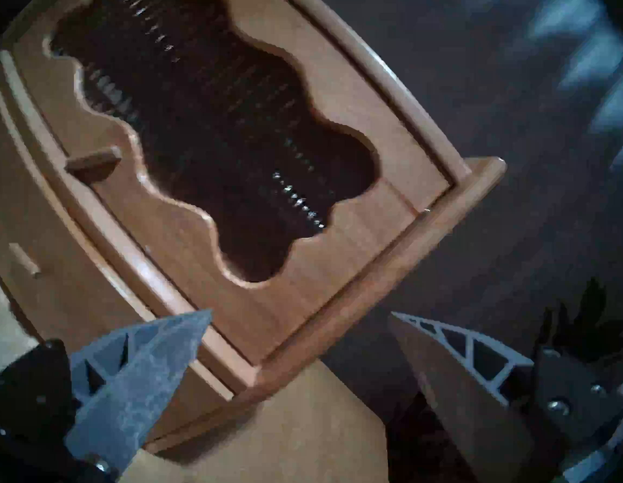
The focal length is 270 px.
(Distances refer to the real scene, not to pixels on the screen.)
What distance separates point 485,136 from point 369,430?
1015 mm

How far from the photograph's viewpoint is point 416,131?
185 mm

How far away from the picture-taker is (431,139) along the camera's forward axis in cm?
18.5

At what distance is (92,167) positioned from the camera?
15.9 cm

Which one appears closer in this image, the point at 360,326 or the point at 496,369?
the point at 496,369

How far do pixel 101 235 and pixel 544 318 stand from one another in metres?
1.474

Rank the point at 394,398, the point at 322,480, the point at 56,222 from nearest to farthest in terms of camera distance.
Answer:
the point at 56,222 → the point at 322,480 → the point at 394,398

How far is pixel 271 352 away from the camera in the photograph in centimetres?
18.0

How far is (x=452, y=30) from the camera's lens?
0.826 metres

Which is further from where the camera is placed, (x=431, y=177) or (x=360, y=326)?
(x=360, y=326)

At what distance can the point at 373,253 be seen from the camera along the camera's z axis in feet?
0.592

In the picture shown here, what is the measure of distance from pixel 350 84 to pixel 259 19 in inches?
3.24

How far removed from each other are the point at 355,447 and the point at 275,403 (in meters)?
0.215

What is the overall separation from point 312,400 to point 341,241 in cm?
41.0

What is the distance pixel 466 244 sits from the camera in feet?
3.198

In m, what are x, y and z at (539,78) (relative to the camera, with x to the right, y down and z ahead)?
(0.899, -0.636, 0.829)

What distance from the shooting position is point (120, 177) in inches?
6.42

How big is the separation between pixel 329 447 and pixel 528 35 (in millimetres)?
1485

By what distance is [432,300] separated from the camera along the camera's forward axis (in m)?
1.047

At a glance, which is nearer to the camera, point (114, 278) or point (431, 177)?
point (114, 278)

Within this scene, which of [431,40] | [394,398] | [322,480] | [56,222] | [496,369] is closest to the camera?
[496,369]

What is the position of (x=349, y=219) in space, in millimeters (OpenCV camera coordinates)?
(26, -15, 178)

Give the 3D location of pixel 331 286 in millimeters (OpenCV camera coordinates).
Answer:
(14, 31, 180)
